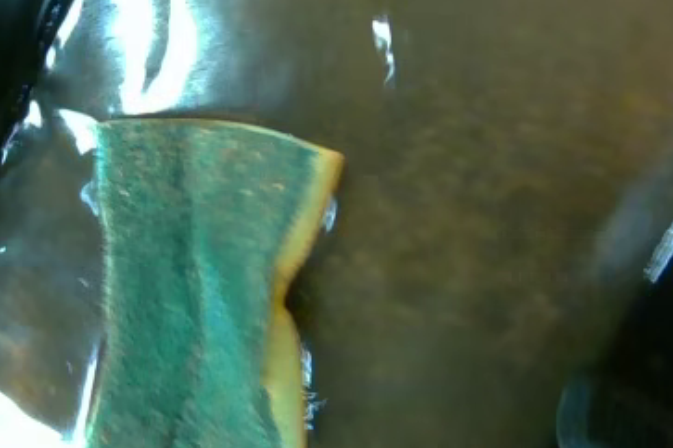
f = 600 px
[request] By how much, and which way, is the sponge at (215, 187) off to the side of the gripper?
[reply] Estimate: 0.9 cm to the left.
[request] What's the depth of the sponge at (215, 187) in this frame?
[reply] It's 13.7 cm away.
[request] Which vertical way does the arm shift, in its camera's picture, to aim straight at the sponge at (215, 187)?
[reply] Up, toward the sponge at (215, 187).
